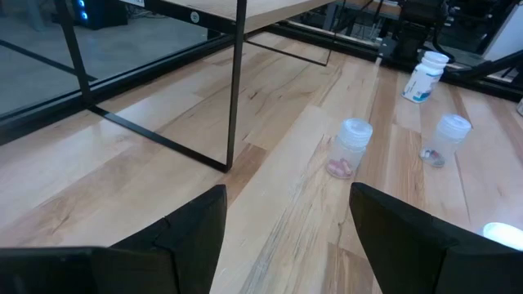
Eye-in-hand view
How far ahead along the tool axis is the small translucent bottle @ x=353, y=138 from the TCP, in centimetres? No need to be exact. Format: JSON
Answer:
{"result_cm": 16}
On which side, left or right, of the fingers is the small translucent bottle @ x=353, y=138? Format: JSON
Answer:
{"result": "right"}
